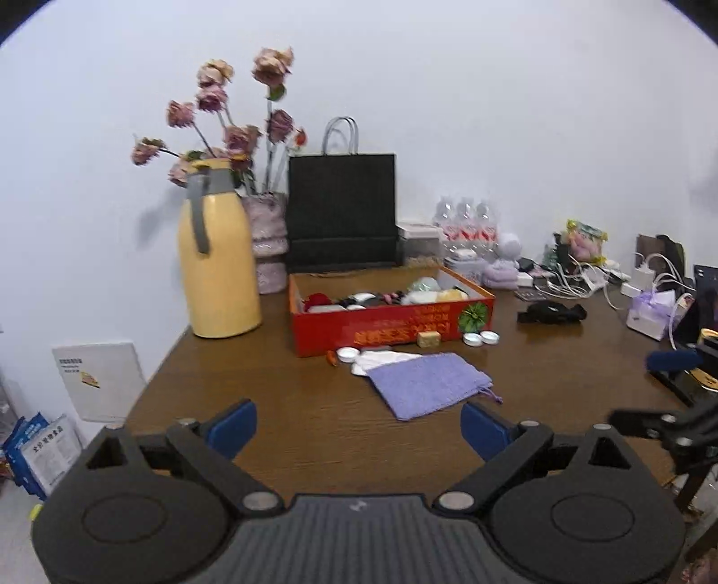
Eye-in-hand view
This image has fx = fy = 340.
I'd like to know the distance between pixel <546, 307> and pixel <466, 561>. I need it in mm. Answer: approx. 634 millimeters
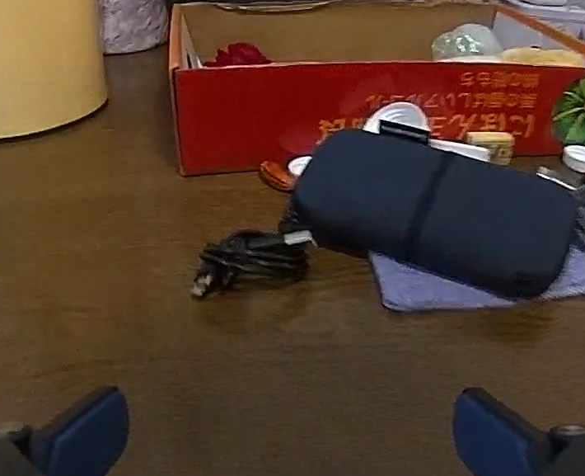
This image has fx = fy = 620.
I'd like to know the distance between pixel <354, 364> and pixel <400, 338>. I need it in mm. Answer: approx. 25 millimeters
